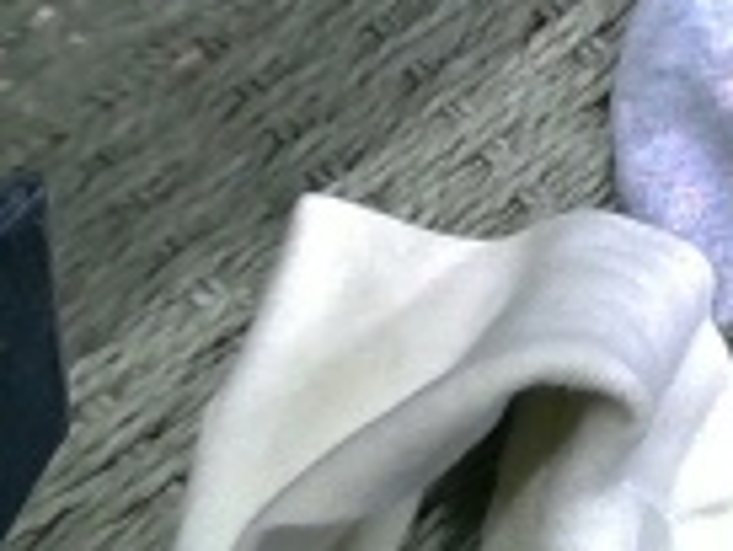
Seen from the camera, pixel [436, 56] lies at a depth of 21.2 cm.
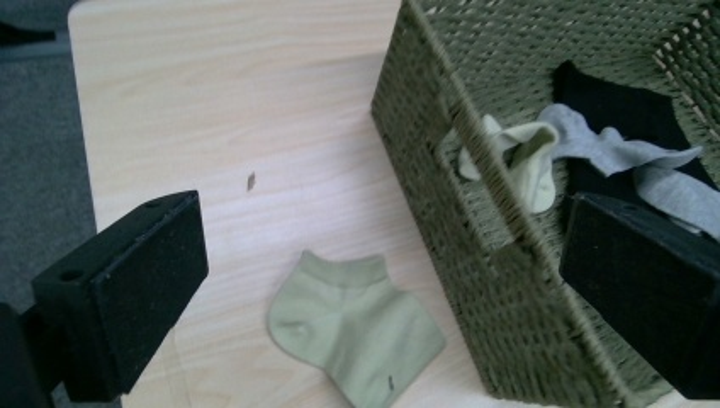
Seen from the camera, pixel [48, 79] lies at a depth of 100.4 cm.
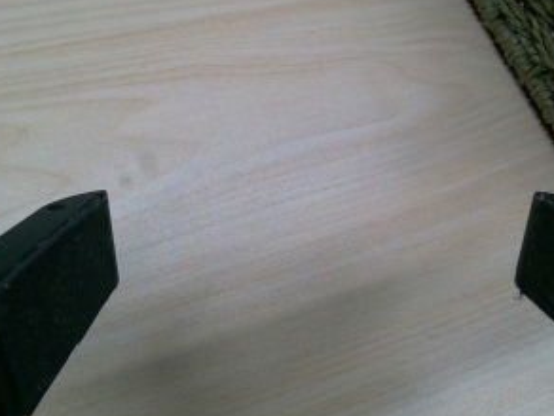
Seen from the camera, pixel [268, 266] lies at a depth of 12.7 cm.
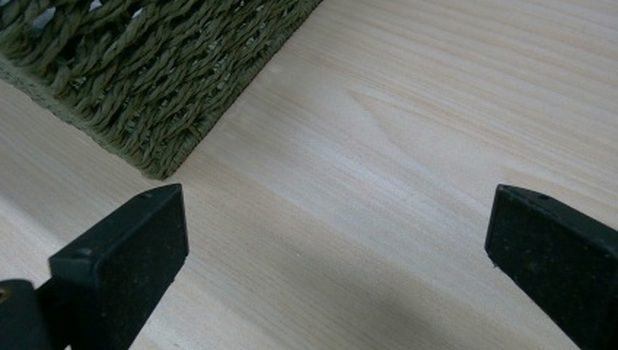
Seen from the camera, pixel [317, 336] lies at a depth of 13.2 cm.
